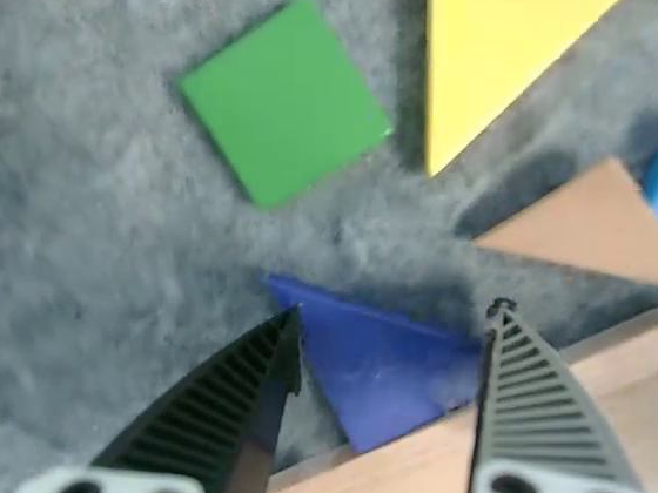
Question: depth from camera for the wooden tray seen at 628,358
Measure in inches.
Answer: Approximately 4.8 in

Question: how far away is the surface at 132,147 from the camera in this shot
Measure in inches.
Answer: Approximately 5.2 in

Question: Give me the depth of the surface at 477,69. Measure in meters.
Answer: Approximately 0.115 m

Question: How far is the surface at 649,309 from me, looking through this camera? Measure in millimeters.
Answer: Approximately 129 mm

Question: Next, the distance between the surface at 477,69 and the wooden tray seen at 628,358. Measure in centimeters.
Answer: Approximately 7.3 cm

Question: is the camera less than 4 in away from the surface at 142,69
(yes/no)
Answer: No

